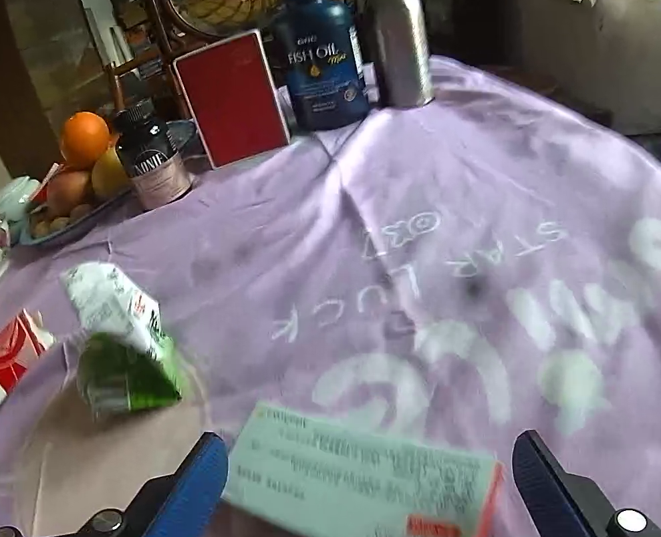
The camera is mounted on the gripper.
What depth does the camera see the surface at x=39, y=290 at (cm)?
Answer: 36.8 cm
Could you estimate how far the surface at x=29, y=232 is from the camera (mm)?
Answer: 495 mm
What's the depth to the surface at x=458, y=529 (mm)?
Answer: 106 mm
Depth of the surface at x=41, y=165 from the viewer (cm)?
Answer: 188.7 cm
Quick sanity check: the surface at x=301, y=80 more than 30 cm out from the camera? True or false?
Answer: true
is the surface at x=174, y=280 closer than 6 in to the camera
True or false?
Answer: false
